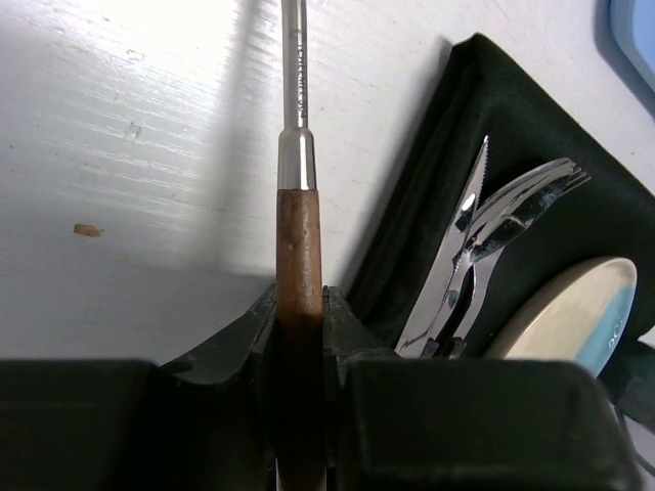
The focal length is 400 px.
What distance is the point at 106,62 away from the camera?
0.301 ft

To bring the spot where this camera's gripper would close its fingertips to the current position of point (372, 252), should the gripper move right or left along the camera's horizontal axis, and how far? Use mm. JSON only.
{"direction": "right", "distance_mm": 27}

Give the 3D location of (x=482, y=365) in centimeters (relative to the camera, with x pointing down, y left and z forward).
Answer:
(1.0, -1.4, 3.4)

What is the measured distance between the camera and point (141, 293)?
119mm

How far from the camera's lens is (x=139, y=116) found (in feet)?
0.33

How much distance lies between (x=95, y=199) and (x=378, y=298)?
10.0cm

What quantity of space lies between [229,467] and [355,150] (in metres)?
0.11

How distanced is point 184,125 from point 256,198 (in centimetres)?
3.1

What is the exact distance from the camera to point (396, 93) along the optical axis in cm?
14.0

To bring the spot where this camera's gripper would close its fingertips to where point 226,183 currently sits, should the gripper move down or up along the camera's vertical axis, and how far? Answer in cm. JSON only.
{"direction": "up", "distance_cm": 3.6}

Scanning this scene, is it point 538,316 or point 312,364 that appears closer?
point 312,364

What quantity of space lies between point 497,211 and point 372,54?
83mm

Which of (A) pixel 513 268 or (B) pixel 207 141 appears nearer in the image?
(B) pixel 207 141

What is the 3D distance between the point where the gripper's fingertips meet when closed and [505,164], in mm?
94

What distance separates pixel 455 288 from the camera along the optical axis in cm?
18.7

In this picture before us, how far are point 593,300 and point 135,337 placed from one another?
318mm

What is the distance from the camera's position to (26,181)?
9.2cm

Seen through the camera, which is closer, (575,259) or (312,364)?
(312,364)

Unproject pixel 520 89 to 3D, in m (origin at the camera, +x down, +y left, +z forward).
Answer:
(-0.058, -0.072, 0.143)

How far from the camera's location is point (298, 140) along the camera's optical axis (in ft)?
0.34

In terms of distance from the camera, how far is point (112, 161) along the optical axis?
0.10 meters

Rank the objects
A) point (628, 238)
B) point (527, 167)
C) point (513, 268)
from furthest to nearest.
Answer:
1. point (628, 238)
2. point (513, 268)
3. point (527, 167)

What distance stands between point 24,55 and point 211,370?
0.08 meters

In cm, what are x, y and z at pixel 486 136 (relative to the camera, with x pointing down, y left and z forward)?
(-4.1, -6.0, 14.4)

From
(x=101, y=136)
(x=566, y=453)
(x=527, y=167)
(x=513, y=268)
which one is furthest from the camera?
(x=513, y=268)

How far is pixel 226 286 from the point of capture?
5.29 inches

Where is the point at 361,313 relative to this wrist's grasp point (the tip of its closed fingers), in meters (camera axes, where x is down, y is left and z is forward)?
(0.008, -0.021, 0.005)
